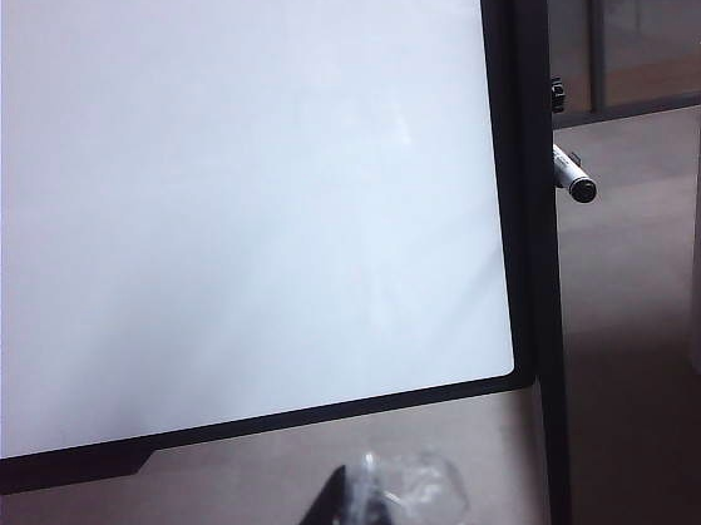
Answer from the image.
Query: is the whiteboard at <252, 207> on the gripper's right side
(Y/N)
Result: N
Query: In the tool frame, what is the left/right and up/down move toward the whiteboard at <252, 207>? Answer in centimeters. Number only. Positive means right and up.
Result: [-11, -10]
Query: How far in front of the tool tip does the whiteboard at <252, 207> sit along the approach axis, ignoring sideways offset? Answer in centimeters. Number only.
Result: 29
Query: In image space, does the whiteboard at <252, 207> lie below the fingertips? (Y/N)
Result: N
